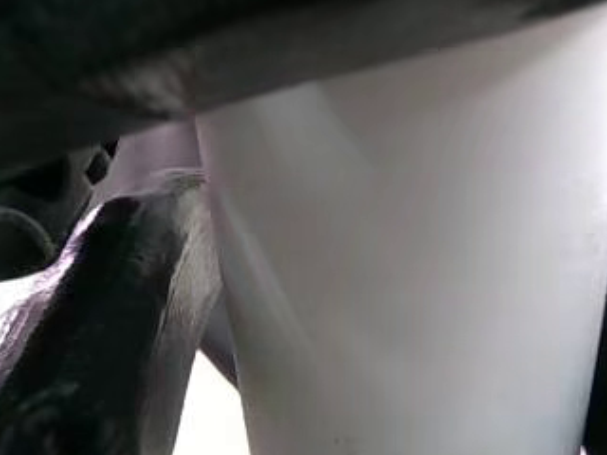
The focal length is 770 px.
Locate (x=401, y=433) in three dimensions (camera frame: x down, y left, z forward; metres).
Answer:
(0.017, -0.008, 0.067)

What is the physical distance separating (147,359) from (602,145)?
0.136 ft

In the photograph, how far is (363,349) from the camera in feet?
0.207

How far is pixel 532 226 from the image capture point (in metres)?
0.057

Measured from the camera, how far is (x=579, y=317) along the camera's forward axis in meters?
0.065

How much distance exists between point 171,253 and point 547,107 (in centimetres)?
4.0

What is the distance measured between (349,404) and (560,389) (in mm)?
18

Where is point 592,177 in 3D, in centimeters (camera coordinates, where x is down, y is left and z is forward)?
(-0.4, -2.2, 5.8)

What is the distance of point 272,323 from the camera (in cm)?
6.7

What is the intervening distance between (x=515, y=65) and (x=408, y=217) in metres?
0.013

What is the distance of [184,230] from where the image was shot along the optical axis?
8.0 centimetres

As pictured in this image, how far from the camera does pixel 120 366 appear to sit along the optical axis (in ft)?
0.213

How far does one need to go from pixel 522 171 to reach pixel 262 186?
0.020 metres

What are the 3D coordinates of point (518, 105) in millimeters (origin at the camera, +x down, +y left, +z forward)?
(-9, -15, 52)

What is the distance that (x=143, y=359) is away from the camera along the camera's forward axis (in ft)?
0.221

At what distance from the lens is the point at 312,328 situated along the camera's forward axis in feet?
0.211

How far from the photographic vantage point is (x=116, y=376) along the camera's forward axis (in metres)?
0.064
